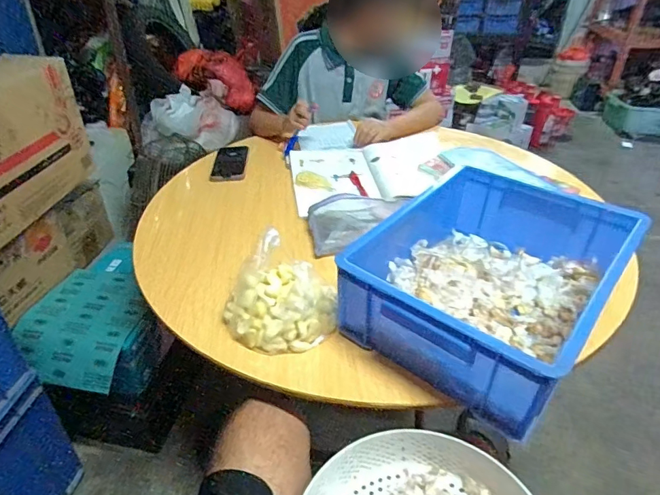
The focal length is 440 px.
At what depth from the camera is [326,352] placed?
1.939ft

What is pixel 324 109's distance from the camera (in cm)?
126.7

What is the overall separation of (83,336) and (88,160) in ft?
1.390

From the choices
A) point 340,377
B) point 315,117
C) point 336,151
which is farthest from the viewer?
point 315,117

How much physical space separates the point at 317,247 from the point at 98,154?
1.046 meters

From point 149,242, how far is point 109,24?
3.953 ft

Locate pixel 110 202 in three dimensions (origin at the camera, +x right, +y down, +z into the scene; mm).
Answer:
(-688, -139, 1344)

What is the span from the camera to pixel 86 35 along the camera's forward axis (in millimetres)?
1535

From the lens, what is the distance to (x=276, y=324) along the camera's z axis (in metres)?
0.586

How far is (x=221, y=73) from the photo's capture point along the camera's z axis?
63.63 inches

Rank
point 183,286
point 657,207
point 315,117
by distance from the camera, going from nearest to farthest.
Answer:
point 183,286, point 315,117, point 657,207

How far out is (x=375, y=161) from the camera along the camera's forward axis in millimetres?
1016

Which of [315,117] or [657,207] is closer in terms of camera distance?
[315,117]

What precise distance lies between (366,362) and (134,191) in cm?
95.7

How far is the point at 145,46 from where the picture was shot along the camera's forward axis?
1.758m

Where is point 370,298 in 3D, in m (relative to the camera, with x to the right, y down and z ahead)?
(0.048, 0.062, 0.541)

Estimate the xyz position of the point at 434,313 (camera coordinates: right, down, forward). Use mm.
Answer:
(113, 72, 492)

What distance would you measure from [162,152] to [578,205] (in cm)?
119.8

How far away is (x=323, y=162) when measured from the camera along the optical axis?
104.3 cm

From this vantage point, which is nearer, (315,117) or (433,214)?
(433,214)

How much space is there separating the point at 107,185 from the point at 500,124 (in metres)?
2.013

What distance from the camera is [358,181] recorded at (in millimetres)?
960

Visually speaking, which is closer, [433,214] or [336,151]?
[433,214]
